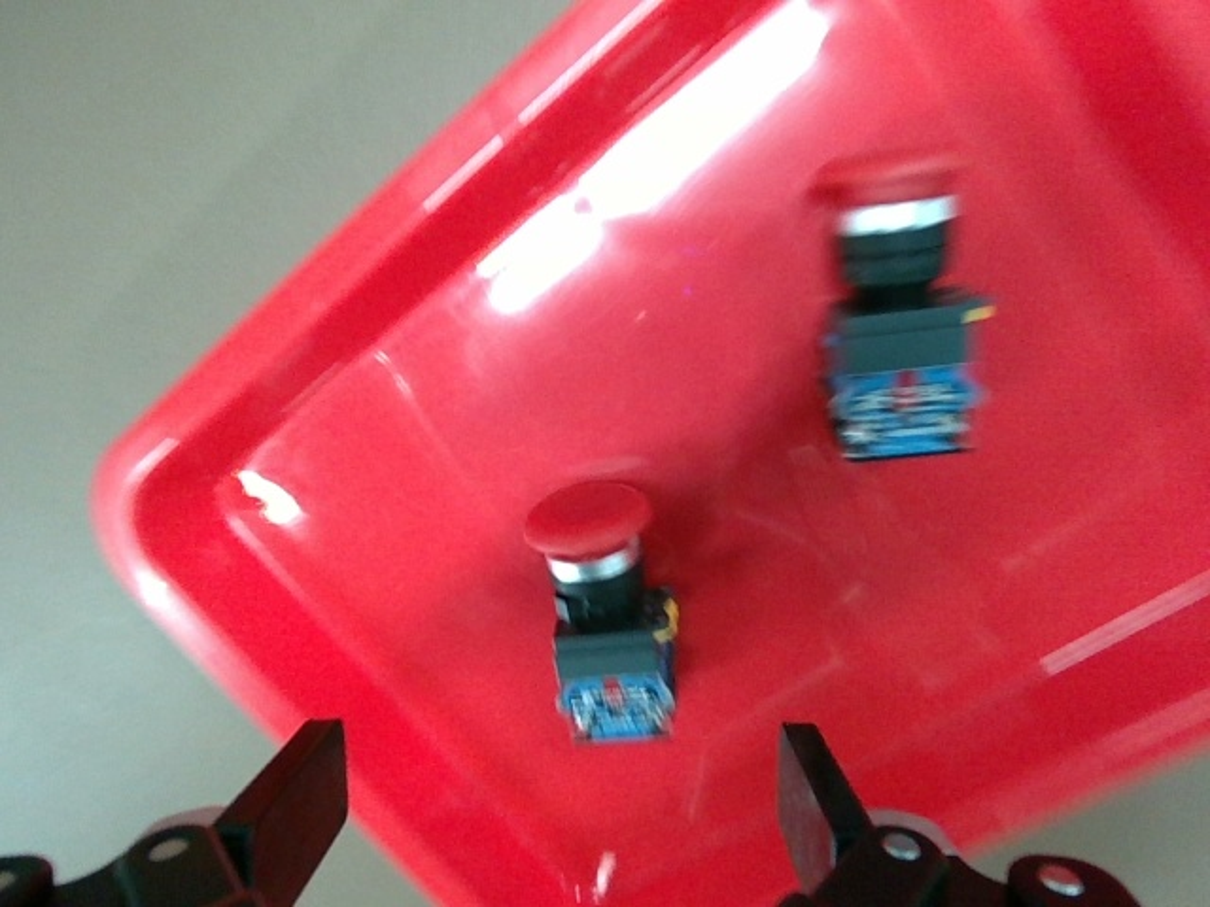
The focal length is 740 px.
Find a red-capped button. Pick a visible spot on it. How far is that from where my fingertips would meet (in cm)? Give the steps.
Where the fingertips would meet: at (564, 738), depth: about 16.4 cm
Red-capped button: at (587, 520), depth: about 21.3 cm
Forward = object depth - fingertip depth = 21.3 - 16.4 = 4.9 cm
Right of the fingertips: about 0.3 cm
Down from the fingertips: about -4.5 cm
Total distance = sqrt(forward^2 + right^2 + down^2) = sqrt(4.9^2 + 0.3^2 + (-4.5)^2) = 6.7 cm
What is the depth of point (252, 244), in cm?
22.9
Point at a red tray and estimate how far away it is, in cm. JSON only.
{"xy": [587, 291], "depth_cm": 22.0}
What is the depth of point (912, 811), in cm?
23.3
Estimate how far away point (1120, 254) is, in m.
0.20
